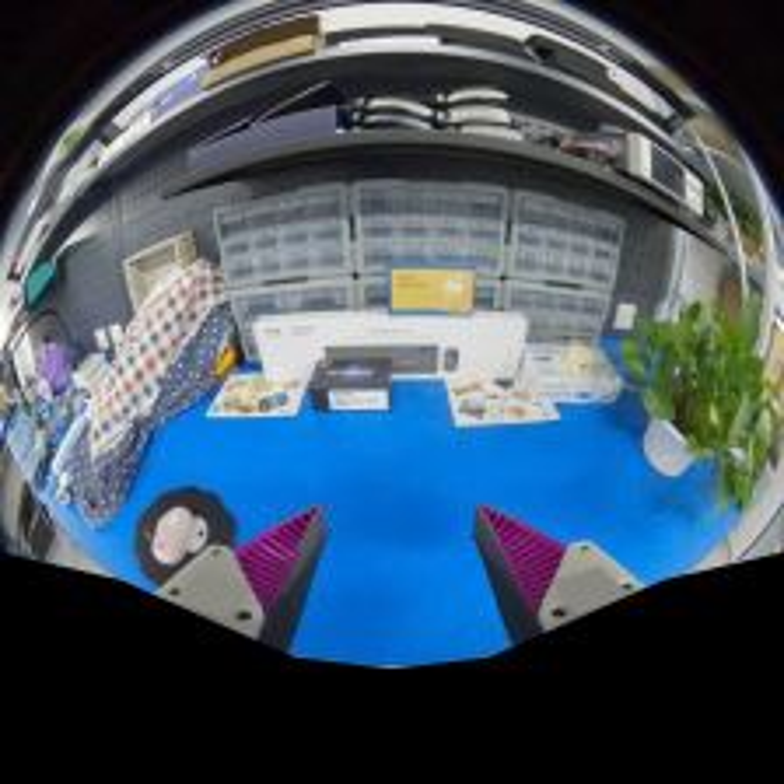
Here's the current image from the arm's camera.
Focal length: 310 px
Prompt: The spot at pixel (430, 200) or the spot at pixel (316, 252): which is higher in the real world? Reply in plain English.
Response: The one that's higher is the spot at pixel (430, 200).

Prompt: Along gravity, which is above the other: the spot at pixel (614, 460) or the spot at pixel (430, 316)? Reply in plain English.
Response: The one that's higher is the spot at pixel (430, 316).

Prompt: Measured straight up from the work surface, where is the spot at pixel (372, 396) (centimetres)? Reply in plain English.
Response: Relative to the work surface, the height of the spot at pixel (372, 396) is 3.6 cm.

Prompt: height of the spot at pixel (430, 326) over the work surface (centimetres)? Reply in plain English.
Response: Measured up from the work surface, the spot at pixel (430, 326) is at 12.5 cm.

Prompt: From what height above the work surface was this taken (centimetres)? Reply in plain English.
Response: The camera is 37.1 cm above the work surface.

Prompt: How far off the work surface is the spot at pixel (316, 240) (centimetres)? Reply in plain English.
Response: The spot at pixel (316, 240) is 28.3 cm above the work surface.

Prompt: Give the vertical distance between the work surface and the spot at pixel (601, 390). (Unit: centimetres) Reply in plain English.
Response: Measured up from the work surface, the spot at pixel (601, 390) is at 3.6 cm.

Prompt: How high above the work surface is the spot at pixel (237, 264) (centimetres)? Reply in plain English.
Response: Measured up from the work surface, the spot at pixel (237, 264) is at 25.6 cm.

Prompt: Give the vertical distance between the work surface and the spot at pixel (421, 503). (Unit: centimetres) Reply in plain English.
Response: The spot at pixel (421, 503) is 0.0 cm above the work surface.

